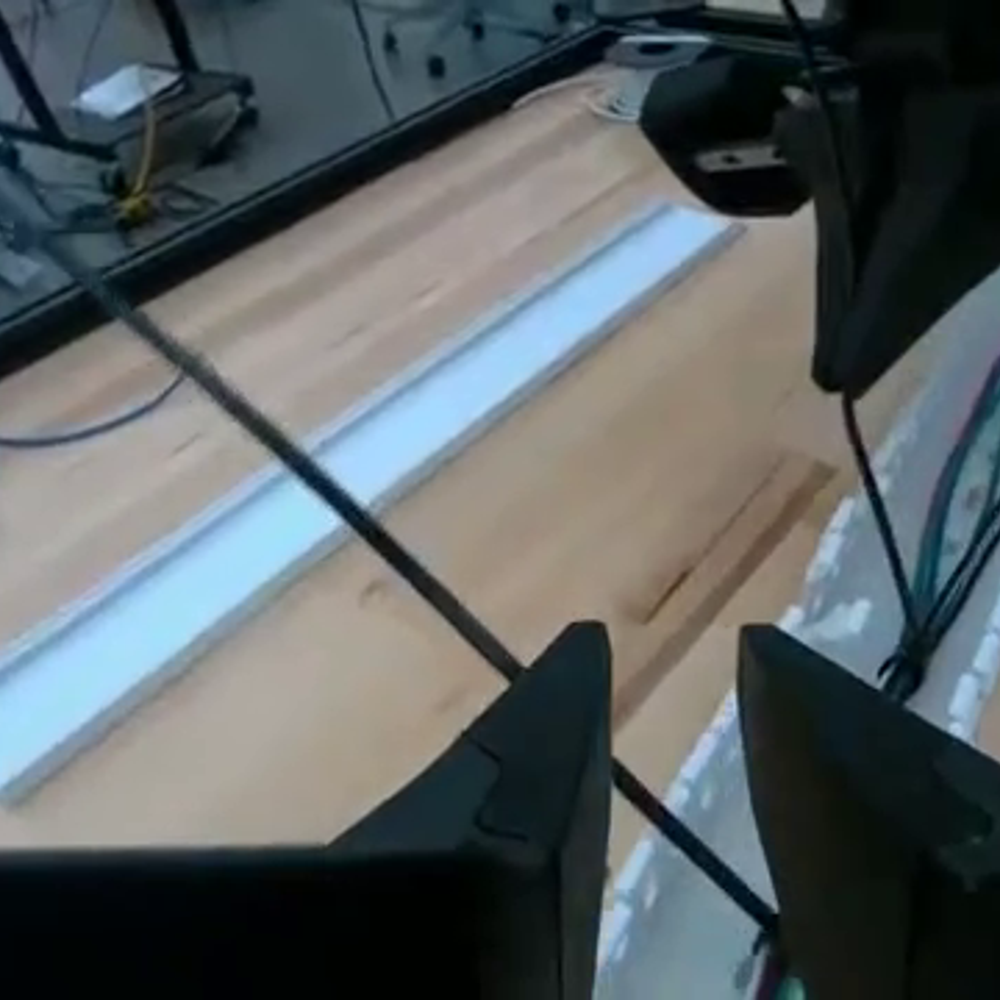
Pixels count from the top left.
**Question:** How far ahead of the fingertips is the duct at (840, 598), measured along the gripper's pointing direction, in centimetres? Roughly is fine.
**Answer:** 16 centimetres.

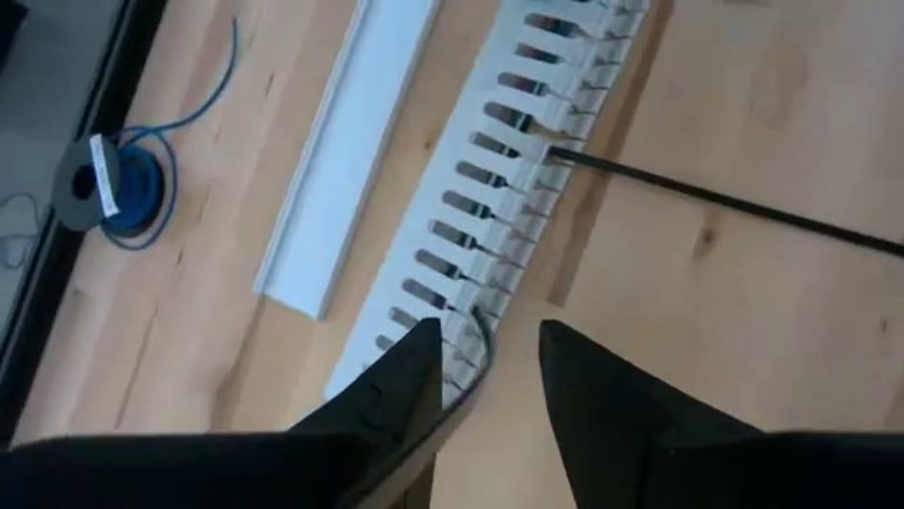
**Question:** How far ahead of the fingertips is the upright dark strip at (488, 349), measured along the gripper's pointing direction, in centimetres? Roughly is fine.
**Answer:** 11 centimetres.

